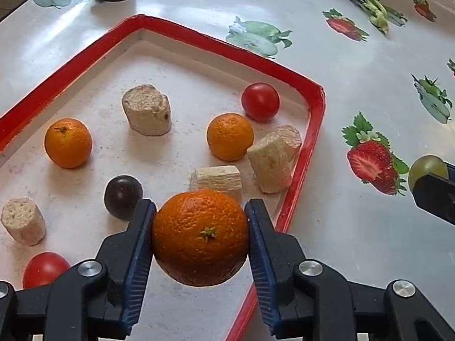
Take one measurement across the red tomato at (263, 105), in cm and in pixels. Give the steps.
True span ≈ 3.3 cm
Endpoints: (250, 84), (271, 118)
Span in the image = √((271 - 250)² + (118 - 84)²) = 40 px
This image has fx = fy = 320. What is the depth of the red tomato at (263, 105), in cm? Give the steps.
Distance from the camera = focal length × true span / span in the image = 320 × 3.3 / 40 = 26.4 cm
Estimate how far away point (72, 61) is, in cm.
25.5
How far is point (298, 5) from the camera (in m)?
0.454
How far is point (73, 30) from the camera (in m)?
0.335
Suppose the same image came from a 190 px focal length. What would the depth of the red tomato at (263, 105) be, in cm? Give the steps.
Distance from the camera = focal length × true span / span in the image = 190 × 3.3 / 40 = 15.7 cm
